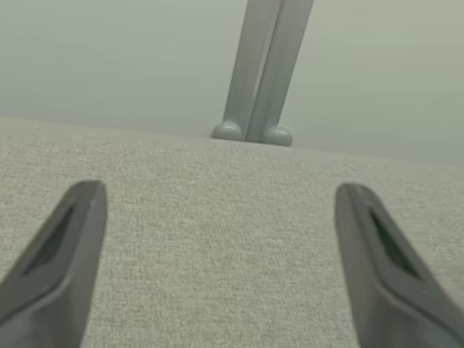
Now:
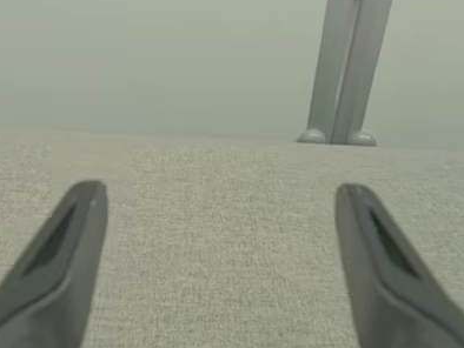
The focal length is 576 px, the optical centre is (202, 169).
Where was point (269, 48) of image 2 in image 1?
[186, 34]
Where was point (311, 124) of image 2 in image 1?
[227, 116]
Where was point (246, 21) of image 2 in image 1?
[164, 4]
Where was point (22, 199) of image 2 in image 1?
out of view
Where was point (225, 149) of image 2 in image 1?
[123, 142]
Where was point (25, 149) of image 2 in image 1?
out of view
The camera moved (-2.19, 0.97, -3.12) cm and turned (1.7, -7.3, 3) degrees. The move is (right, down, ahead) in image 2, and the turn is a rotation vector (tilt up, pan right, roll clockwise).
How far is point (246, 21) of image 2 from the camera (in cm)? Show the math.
Match in image 1: (164, 4)
Lens distortion: small
Without the rotation = (164, 4) rotated by (-1.7, 7.3, -3) degrees = (229, 23)
Disparity in x = 229 - 246 = -17 px
Pixels from centre = 229 - 202 = 27 px
Depth = (focal length * move right - pixels from centre * move ahead) / disparity = (576 * (-2.19) - 27 * (-3.12)) / (-17) = (-1261.44 - (-84.24)) / (-17) = -1177.2 / (-17) = 69.2 cm
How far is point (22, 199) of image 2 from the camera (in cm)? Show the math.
Match in image 1: out of view, so can't triangulate
Depth by eye: about 36.0 cm
